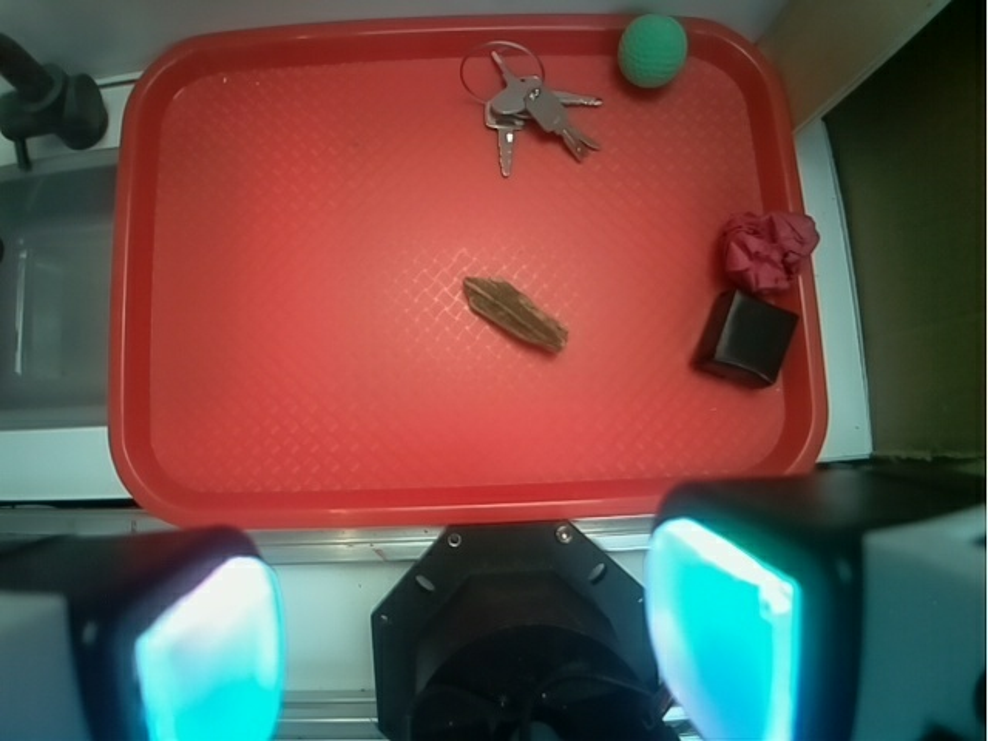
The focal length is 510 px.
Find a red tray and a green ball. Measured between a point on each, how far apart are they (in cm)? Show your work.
Red tray: at (311, 309), depth: about 29.7 cm
Green ball: at (652, 51), depth: about 29.0 cm
Offset in the image plane: about 25.4 cm
Depth offset = 29.7 - 29.0 = 0.7 cm
Total distance = sqrt(offset in the image plane^2 + depth offset^2) = sqrt(25.4^2 + 0.7^2) = 25.4 cm
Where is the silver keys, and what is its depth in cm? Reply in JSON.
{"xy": [525, 108], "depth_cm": 30.3}
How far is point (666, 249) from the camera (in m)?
0.306
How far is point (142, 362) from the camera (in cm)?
28.6
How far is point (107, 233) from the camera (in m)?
0.301
